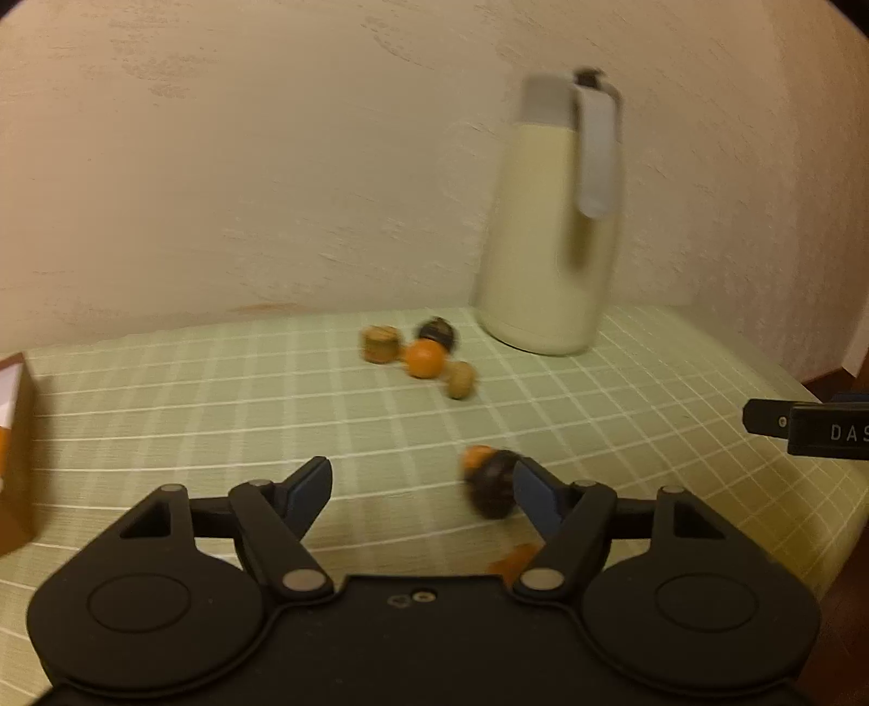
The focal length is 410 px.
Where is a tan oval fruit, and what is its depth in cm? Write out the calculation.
Position in the image: (460, 379)
Edges: (458, 398), (464, 361)
Apparent size = √((464 − 458)² + (398 − 361)²) = 37 px
Actual size ≈ 2.8 cm
Depth = focal length × actual size / apparent size = 410 × 2.8 / 37 = 31.0 cm
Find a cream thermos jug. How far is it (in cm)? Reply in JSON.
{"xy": [549, 228], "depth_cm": 31.6}
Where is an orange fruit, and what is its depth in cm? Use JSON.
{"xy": [425, 359], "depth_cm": 32.0}
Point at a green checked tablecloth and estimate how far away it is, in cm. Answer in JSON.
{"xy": [218, 391], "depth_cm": 29.4}
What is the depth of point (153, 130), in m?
0.283
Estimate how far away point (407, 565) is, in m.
0.187
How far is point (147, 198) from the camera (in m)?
0.317
